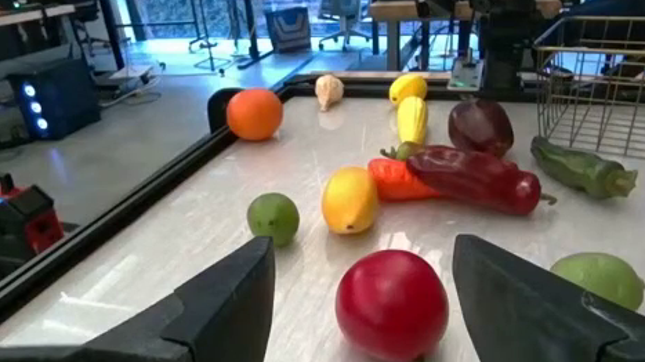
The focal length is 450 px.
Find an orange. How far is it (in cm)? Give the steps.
Location: (254, 112)
Edge pixels: (227, 114), (282, 114)
Size in the image = 282 − 227 = 55 px
Actual size ≈ 7.4 cm
Depth = focal length × actual size / size in the image = 450 × 7.4 / 55 = 60.5 cm
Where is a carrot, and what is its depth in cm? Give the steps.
Location: (402, 188)
Edge pixels: (403, 162), (403, 199)
Size in the image = 199 − 162 = 37 px
Actual size ≈ 3.7 cm
Depth = focal length × actual size / size in the image = 450 × 3.7 / 37 = 45.0 cm
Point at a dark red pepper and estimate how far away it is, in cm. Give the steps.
Location: (475, 177)
Edge pixels: (474, 203), (489, 155)
Size in the image = √((489 − 474)² + (203 − 155)²) = 50 px
Actual size ≈ 4.6 cm
Depth = focal length × actual size / size in the image = 450 × 4.6 / 50 = 41.4 cm
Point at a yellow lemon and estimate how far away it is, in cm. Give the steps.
Location: (350, 203)
Edge pixels: (322, 200), (377, 200)
Size in the image = 377 − 322 = 55 px
Actual size ≈ 4.9 cm
Depth = focal length × actual size / size in the image = 450 × 4.9 / 55 = 40.1 cm
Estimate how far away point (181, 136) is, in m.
2.98
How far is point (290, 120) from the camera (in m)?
0.69
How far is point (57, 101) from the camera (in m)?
3.05
